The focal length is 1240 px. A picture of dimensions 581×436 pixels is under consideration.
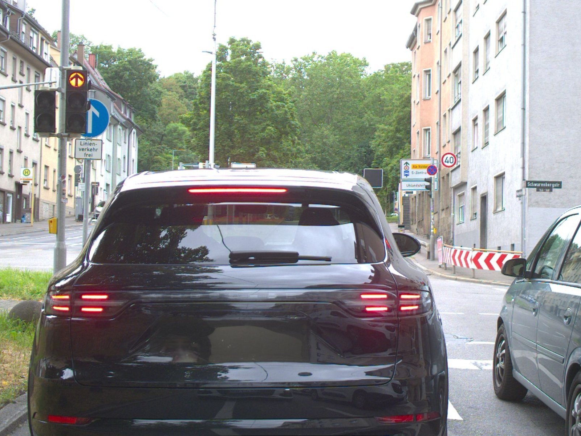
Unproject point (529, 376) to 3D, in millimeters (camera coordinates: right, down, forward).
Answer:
(1799, 1184, 9333)

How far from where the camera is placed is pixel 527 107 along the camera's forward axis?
123 ft

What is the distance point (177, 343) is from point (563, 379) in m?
3.63

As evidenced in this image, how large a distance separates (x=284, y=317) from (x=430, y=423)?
0.75 meters

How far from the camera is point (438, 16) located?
213ft

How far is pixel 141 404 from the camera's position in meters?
5.24

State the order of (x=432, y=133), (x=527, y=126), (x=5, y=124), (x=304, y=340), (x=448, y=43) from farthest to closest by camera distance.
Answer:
1. (x=5, y=124)
2. (x=432, y=133)
3. (x=448, y=43)
4. (x=527, y=126)
5. (x=304, y=340)

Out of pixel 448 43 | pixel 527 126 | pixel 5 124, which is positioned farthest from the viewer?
pixel 5 124

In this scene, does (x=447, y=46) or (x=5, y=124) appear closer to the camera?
(x=447, y=46)

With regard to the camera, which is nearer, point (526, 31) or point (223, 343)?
point (223, 343)

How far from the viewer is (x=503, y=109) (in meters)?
43.2

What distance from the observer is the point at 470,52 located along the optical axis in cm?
5066

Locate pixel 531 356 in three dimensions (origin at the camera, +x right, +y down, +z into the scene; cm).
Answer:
(177, 101, 914)

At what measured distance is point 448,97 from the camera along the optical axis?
59.3 meters

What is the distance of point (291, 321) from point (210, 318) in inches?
13.3

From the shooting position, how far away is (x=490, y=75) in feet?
152

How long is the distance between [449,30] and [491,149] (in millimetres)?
14416

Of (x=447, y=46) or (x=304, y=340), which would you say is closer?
(x=304, y=340)

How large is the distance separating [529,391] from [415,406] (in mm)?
4389

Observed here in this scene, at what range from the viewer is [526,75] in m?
37.6

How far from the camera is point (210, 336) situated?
5136mm

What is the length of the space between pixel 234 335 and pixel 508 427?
3.57 m

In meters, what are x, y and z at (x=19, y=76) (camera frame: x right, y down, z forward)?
(-17.11, -8.88, 78.60)
